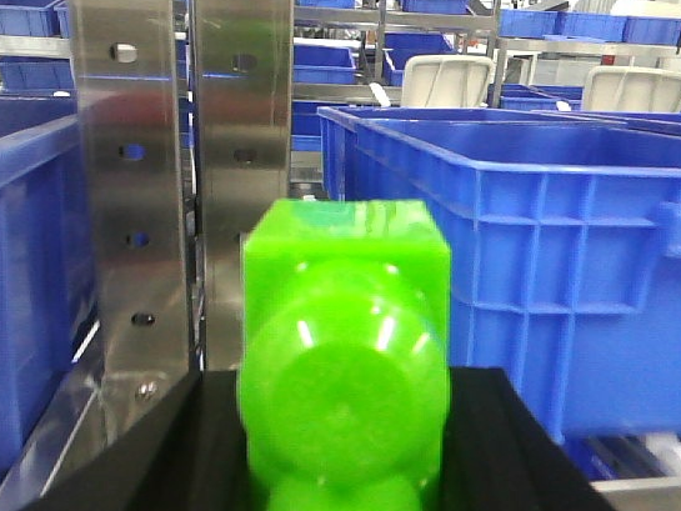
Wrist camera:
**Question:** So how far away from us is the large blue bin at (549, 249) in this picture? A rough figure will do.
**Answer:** about 0.33 meters

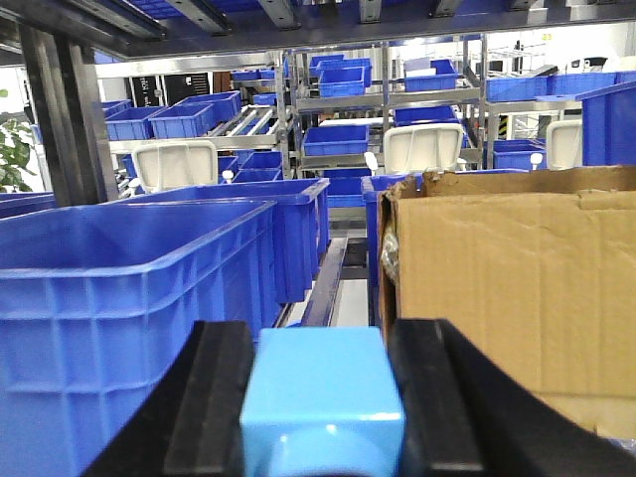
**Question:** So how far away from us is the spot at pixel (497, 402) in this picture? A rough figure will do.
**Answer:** about 0.08 meters

